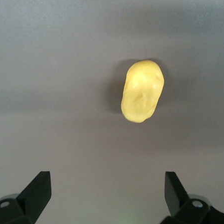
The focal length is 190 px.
Would you say the potato at column 141, row 90 or the plain brownish-grey bench at column 33, row 88 is farther from the camera?
The plain brownish-grey bench sits farther back.
If I drew a straight line from the potato at column 141, row 90 to the plain brownish-grey bench at column 33, row 88, how long would it be? [cm]
My estimate is 17.4 cm.
Estimate how far from the lens the point at column 121, row 209 is. [cm]
The camera is 44.8 cm from the point at column 121, row 209.
In this picture, how far from the camera is the point at column 152, row 130? [cm]
About 34.8 cm from the camera.
What distance separates the point at column 75, row 208 from the camera? [cm]
Maybe 44.7 cm.
Depth-wise, the point at column 70, row 119 or the point at column 74, row 195: which comes first?
It's the point at column 70, row 119.
How far does the camera sit from the point at column 32, row 134? [cm]
35.5 cm, roughly.
For this image, determine the depth of the point at column 189, row 205. [cm]
The point at column 189, row 205 sits about 10.2 cm away.
